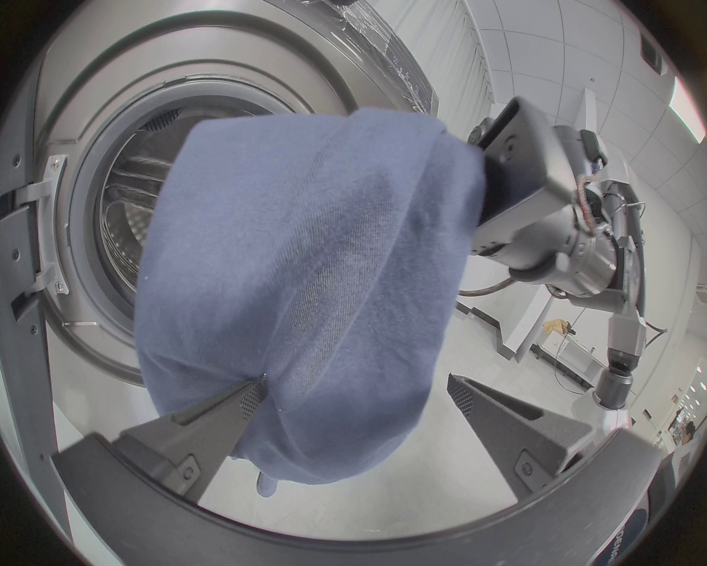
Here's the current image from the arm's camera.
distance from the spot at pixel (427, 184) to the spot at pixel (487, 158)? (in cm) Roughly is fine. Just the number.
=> 4
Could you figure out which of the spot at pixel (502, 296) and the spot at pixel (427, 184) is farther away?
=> spot at pixel (502, 296)
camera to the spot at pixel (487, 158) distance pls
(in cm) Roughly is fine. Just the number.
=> 7
